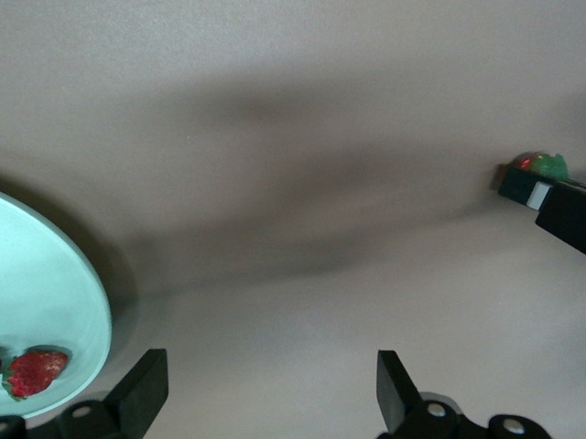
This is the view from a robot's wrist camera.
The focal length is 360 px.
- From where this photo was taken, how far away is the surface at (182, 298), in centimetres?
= 26.8
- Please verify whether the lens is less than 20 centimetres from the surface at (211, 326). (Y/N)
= N
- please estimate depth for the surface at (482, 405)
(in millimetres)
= 381
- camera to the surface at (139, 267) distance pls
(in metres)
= 0.251
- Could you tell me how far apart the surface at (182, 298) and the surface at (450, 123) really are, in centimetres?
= 23.0
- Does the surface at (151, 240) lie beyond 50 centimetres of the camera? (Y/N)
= N
